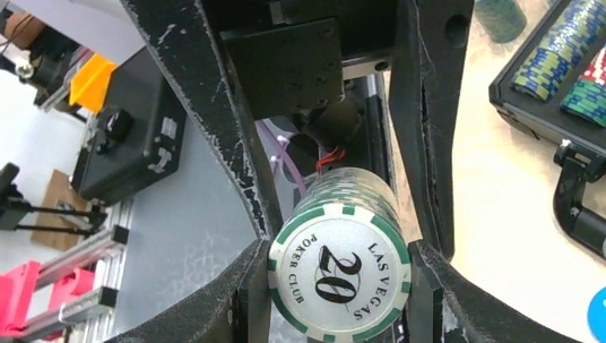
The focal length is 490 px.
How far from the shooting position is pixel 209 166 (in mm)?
760

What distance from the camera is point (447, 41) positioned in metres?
0.15

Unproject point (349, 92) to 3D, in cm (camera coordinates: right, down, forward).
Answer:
(5.8, -9.5, 59.7)

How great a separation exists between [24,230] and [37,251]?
135mm

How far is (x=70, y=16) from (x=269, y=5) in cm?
83.3

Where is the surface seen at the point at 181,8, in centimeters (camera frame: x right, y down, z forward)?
(-3.2, -4.4, 13.8)

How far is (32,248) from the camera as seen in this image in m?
2.71

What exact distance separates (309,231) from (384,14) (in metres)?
0.09

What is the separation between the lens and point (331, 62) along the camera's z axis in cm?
18.5

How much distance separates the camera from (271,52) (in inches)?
6.99

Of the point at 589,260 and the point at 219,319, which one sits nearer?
the point at 219,319

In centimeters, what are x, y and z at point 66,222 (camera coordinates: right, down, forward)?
(-129.1, 28.2, 279.2)

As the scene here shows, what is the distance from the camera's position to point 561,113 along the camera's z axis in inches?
14.24

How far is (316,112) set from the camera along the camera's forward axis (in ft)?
1.76

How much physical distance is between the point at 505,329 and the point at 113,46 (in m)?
0.99

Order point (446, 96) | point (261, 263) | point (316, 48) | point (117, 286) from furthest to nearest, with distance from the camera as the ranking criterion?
point (117, 286), point (316, 48), point (446, 96), point (261, 263)

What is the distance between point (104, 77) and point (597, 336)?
1129 mm

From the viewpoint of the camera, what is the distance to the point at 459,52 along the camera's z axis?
150mm

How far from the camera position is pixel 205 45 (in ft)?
0.47

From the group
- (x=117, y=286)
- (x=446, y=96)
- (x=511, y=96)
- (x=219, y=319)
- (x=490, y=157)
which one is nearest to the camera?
(x=219, y=319)

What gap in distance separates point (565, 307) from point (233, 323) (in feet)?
1.14

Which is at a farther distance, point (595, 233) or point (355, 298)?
point (595, 233)

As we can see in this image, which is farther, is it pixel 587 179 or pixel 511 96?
pixel 511 96
